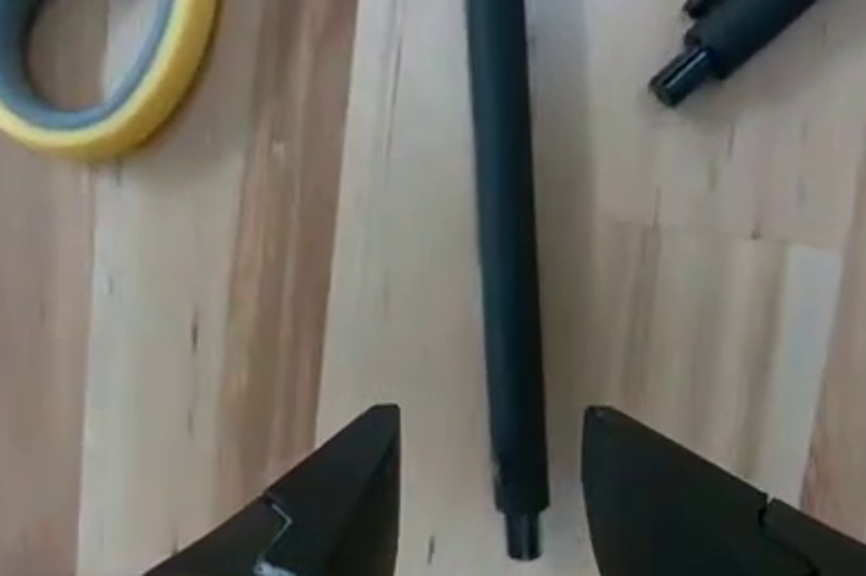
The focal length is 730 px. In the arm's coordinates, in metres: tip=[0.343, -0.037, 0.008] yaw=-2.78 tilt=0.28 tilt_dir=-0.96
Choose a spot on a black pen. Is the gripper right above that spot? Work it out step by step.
Black pen: pixel (498, 199)
Where the gripper would land: (505, 421)
Error right in the image ~ -0.001 m
Error up in the image ~ 0.038 m
Image right, in the arm's axes = (cos(yaw), sin(yaw)) = (cos(-2.78), sin(-2.78)) = (-0.935, -0.354)
Image up, in the arm's axes = (-sin(yaw), cos(yaw)) = (0.354, -0.935)
Move = error right * image right + error up * image up = -0.001 * (-0.935, -0.354) + 0.038 * (0.354, -0.935) = (0.014, -0.035) m
New position = tip + move = (0.343, -0.037) + (0.014, -0.035) = (0.357, -0.072) m
Length of the move = sqrt(0.014**2 + (-0.035)**2) = 0.038 m
Lined up (within 0.02 m)? 0.038 >= 0.02, so no
